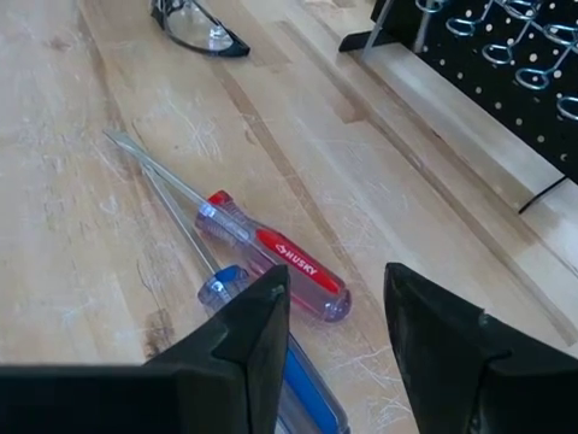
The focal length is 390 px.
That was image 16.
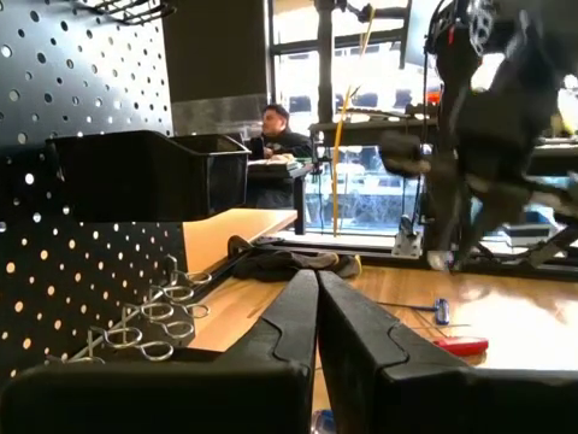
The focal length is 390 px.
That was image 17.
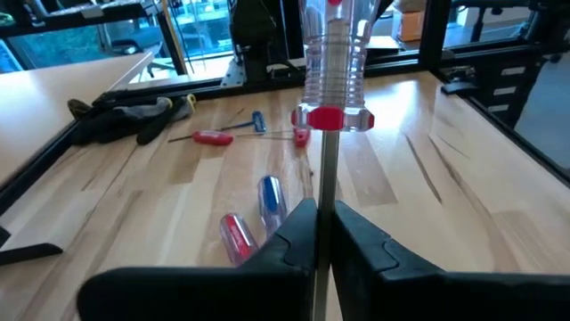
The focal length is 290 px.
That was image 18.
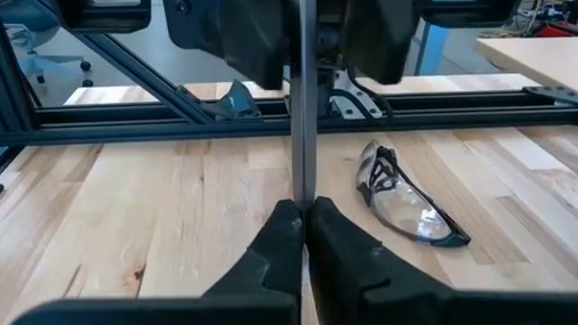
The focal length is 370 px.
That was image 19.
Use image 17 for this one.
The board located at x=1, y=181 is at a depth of 22.1 centimeters.
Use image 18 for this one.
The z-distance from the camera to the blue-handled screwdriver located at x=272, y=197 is 33.6 centimeters.
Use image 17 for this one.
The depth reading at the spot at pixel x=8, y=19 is 22.3 centimeters.
